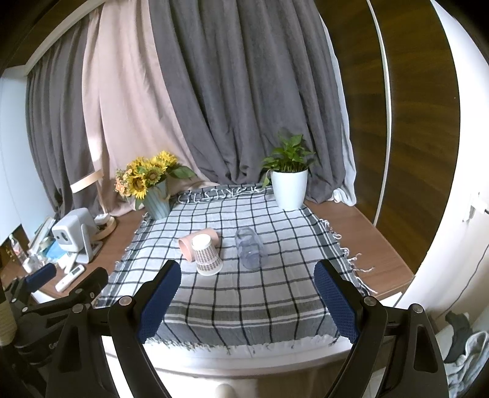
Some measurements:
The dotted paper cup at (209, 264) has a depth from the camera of 45.3 cm.
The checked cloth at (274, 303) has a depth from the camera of 37.1 cm.
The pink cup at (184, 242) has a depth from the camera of 48.4 cm.
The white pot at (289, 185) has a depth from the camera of 64.6 cm.
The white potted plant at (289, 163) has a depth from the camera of 65.7 cm.
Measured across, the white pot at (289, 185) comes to 12.0 cm.
